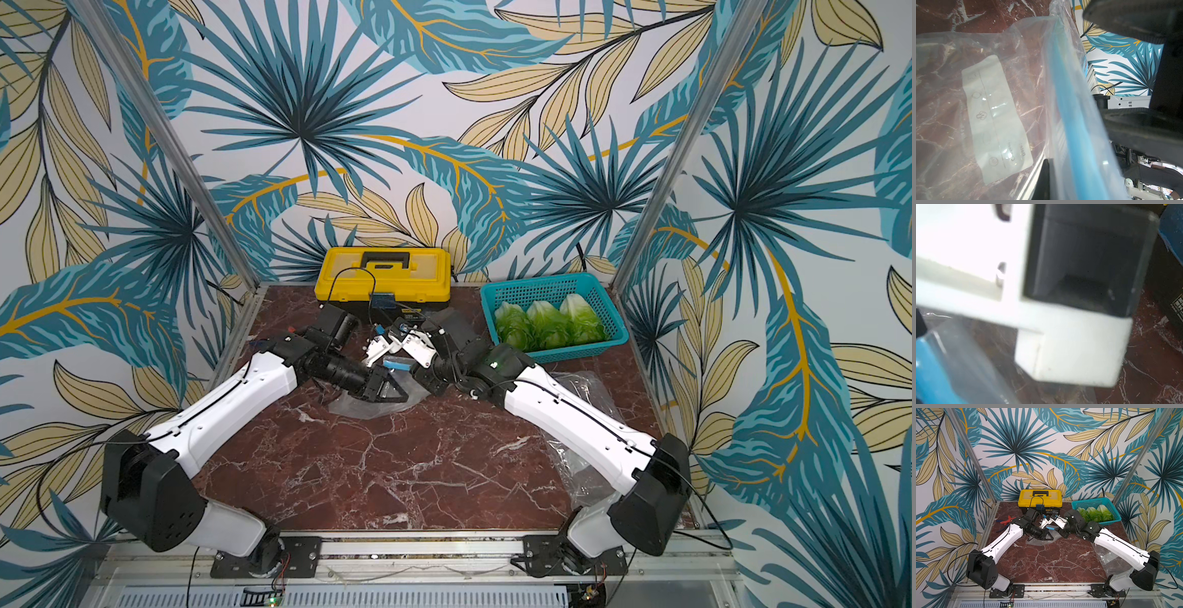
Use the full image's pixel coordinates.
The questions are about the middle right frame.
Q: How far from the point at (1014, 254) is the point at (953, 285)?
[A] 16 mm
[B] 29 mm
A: A
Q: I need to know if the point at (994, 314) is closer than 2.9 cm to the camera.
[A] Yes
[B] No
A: B
